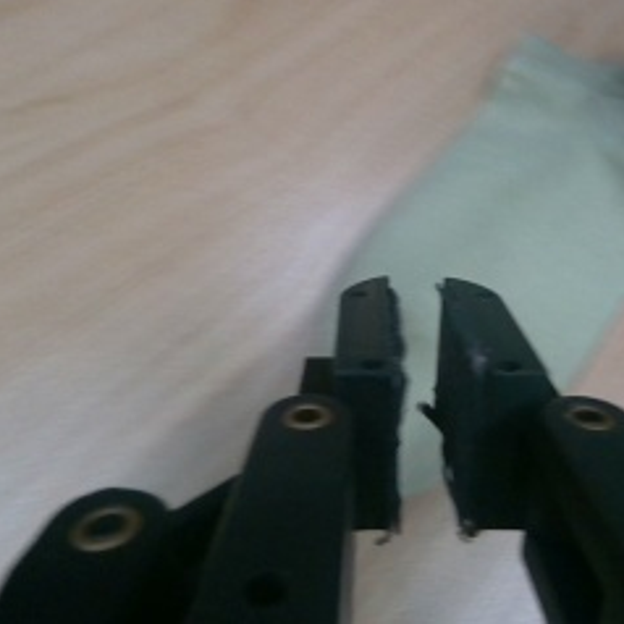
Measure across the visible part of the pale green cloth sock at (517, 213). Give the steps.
Physical size: about 7.4 cm
Edges: (450, 150), (618, 309)
Size in the image = sqrt((618 - 450)^2 + (309 - 150)^2) = 231 px
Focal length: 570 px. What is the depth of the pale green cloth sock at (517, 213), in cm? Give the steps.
Depth = focal length * physical size / size in the image = 570 * 7.4 / 231 = 18.3 cm
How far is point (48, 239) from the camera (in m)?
0.159
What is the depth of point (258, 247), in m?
0.165
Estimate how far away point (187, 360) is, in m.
0.147
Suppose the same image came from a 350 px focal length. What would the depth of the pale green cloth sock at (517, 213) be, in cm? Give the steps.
Depth = focal length * physical size / size in the image = 350 * 7.4 / 231 = 11.2 cm
